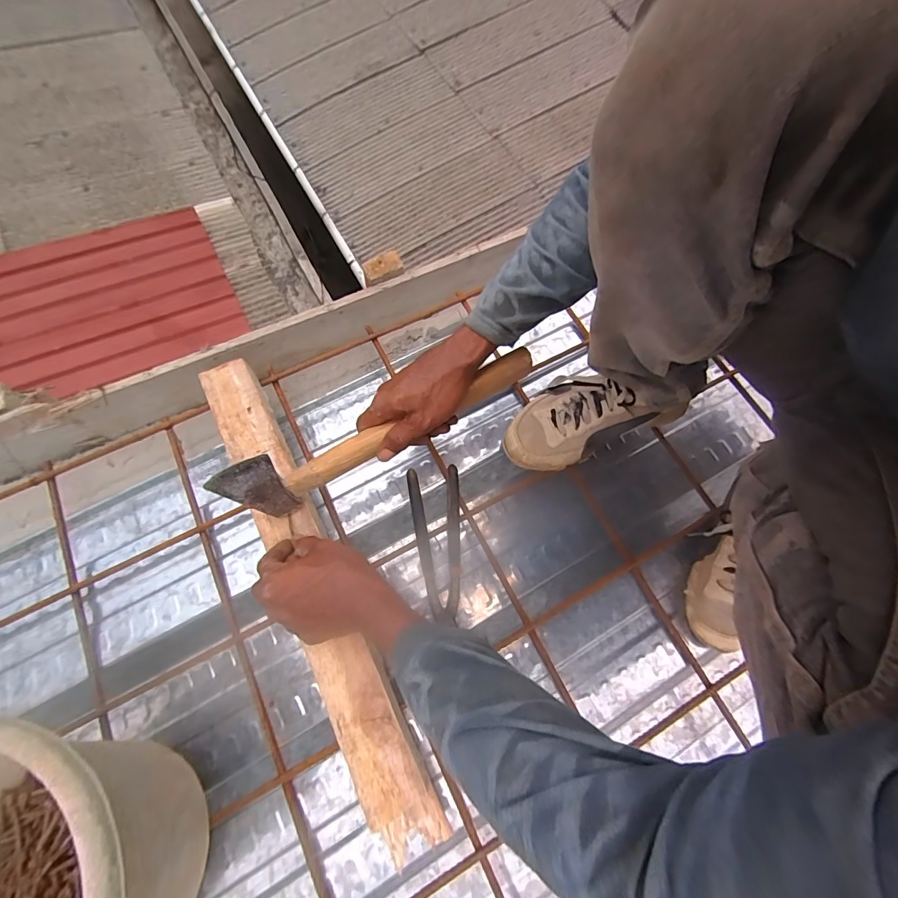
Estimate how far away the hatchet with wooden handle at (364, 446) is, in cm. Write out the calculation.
Opposite edges: (205, 489), (532, 357)
Real span ≈ 37.3 cm
Span in the image = √((532 - 205)² + (489 - 357)²) = 353 px
Focal length ≈ 410 px
Distance from the camera = focal length × real span / span in the image = 410 × 37.3 / 353 = 43.3 cm
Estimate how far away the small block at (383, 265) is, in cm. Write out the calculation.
Opposite edges: (364, 275), (402, 259)
Real span ≈ 5.8 cm
Span in the image = √((402 - 364)² + (275 - 259)²) = 41 px
Distance from the camera = focal length × real span / span in the image = 410 × 5.8 / 41 = 58.0 cm
